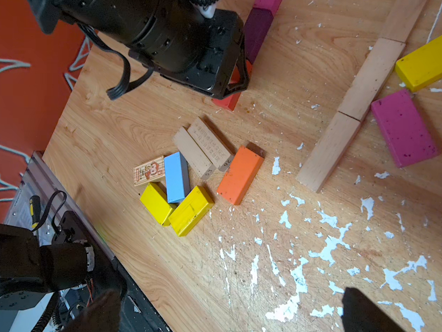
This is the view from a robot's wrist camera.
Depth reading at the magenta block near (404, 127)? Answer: 20.0 centimeters
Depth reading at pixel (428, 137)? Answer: 19.1 centimeters
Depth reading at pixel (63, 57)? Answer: 51.6 centimeters
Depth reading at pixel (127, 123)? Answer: 41.2 centimeters
